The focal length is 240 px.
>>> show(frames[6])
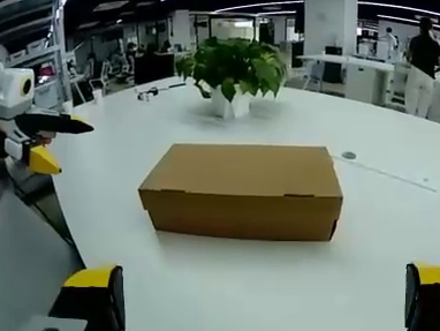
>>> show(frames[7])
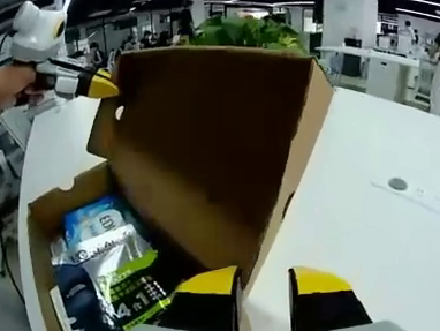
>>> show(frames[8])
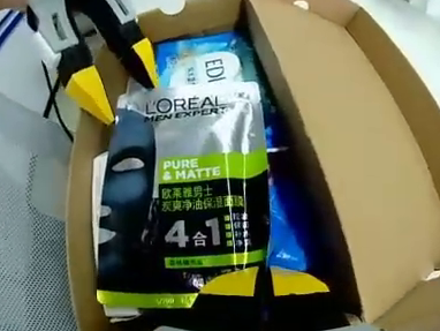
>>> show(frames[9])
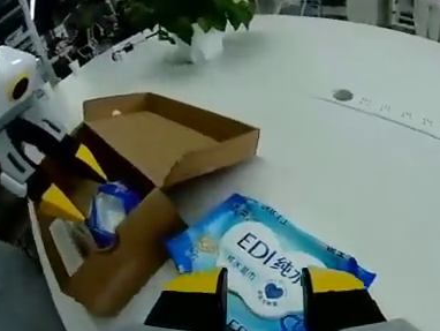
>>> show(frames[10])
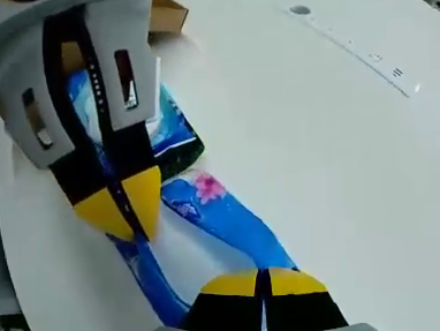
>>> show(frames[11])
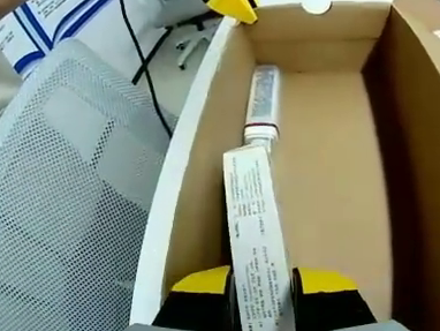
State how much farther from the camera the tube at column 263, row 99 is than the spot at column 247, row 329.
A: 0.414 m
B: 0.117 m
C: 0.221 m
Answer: B
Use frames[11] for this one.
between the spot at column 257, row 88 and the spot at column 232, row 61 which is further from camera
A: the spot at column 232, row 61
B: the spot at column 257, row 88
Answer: B
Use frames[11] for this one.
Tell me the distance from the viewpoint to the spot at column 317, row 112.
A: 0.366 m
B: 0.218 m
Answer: B
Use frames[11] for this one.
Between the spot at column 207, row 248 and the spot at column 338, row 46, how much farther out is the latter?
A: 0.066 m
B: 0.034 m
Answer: A
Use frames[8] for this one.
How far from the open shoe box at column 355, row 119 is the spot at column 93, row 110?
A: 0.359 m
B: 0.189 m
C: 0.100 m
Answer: B
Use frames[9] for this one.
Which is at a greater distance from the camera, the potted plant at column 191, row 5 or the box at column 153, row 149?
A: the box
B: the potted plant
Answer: B
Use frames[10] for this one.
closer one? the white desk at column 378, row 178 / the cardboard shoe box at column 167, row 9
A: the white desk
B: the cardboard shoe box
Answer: A
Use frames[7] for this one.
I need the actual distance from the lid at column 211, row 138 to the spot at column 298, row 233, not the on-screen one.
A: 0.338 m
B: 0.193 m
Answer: B
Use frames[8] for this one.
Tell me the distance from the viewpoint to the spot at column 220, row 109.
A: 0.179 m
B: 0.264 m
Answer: A
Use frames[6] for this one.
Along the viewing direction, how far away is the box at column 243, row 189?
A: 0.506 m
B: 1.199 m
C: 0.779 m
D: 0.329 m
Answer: D
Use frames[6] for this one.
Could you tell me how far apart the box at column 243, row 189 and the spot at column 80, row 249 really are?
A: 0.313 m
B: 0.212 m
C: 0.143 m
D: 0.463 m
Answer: A
